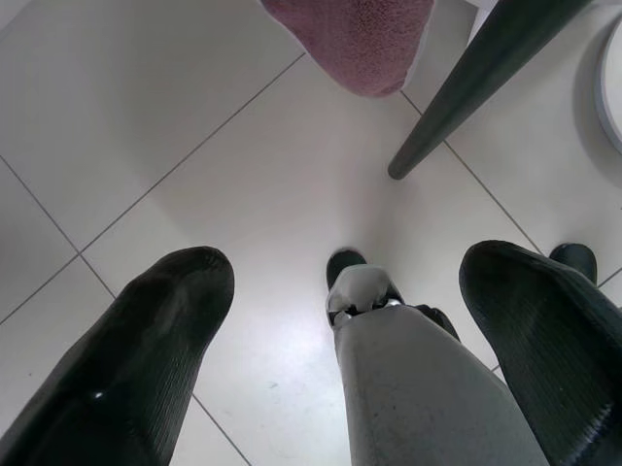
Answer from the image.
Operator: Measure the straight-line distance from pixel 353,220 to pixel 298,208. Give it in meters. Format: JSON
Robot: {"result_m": 0.086}
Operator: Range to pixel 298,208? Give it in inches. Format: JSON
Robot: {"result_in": 24.0}
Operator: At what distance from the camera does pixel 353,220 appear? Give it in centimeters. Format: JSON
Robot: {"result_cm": 60.2}
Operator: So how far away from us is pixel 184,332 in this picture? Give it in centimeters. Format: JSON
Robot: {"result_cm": 7.5}
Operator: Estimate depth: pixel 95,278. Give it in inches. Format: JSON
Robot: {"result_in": 24.9}
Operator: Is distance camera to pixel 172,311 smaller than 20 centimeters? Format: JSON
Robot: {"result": true}
